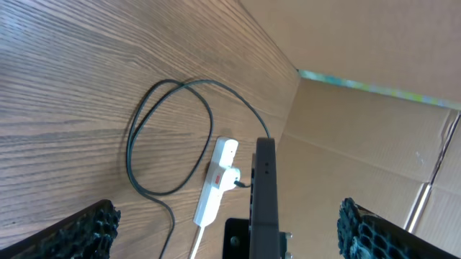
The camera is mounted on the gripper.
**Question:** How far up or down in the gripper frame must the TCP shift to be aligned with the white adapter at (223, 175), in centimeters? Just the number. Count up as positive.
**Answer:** -22.2

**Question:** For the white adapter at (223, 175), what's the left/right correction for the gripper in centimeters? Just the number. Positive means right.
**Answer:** -1.6

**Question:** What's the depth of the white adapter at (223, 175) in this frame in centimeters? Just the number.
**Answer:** 47.9

